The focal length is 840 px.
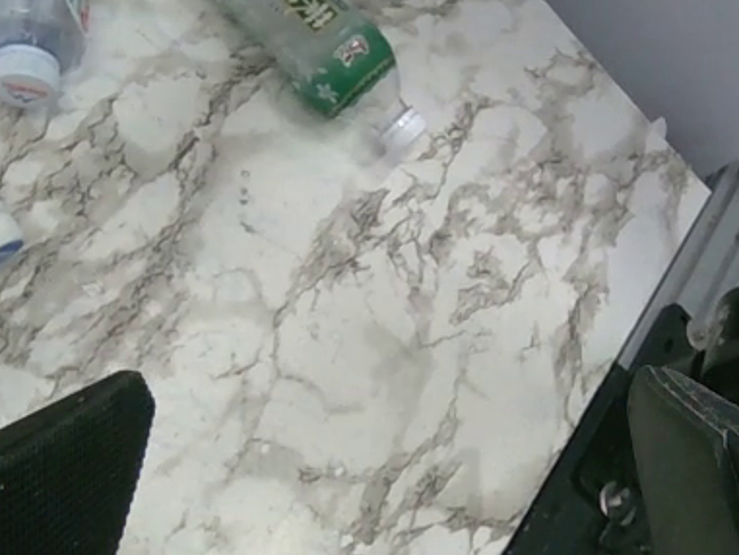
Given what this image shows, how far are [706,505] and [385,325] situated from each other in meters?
0.42

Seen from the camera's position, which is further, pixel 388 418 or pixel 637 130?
pixel 637 130

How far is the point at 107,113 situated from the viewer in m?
0.49

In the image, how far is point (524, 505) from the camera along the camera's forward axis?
20.82 inches

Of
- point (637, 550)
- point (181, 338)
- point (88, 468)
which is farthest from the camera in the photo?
point (637, 550)

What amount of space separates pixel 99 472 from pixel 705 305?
658 millimetres

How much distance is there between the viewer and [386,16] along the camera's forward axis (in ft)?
2.09

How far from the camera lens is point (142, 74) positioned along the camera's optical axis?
51.5cm

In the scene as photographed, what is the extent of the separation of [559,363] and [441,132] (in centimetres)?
18.9

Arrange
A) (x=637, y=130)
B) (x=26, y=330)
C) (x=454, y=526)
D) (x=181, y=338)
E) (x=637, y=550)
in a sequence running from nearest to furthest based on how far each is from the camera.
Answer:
1. (x=26, y=330)
2. (x=181, y=338)
3. (x=454, y=526)
4. (x=637, y=550)
5. (x=637, y=130)

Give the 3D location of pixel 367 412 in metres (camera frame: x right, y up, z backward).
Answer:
(0.000, -0.080, -0.501)

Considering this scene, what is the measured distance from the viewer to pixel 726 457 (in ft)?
0.34

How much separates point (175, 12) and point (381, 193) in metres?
0.17

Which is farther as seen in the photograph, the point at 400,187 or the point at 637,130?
the point at 637,130

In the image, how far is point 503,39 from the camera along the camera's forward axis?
69.8 cm

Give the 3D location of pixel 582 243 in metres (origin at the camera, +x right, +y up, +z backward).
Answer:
(0.168, 0.027, -0.651)

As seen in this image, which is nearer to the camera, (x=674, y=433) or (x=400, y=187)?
(x=674, y=433)

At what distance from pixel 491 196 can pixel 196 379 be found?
270mm

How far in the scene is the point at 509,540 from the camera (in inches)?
20.21

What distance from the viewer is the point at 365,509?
476 mm

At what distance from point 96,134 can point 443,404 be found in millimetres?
260

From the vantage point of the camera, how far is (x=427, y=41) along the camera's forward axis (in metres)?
0.65

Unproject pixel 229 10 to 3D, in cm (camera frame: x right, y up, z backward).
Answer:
(-8.7, 16.9, -53.9)
